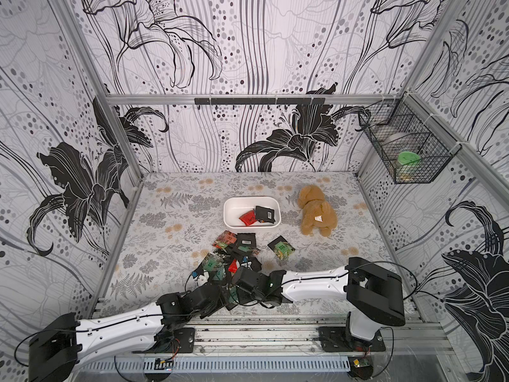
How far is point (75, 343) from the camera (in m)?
0.45
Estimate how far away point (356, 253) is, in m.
0.95
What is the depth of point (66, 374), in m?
0.47
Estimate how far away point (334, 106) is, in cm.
99.0
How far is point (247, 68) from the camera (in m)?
0.87
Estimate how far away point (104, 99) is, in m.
0.92
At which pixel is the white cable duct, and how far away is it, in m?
(86, 365), 0.719 m
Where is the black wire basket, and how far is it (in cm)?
(414, 148), 91.3 cm
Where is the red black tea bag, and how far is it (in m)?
(226, 238), 0.968 m
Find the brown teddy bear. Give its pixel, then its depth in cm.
(316, 212), 91.9 cm
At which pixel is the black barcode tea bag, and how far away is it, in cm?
(246, 242), 95.1 cm
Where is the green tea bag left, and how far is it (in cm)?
(212, 263), 91.7 cm
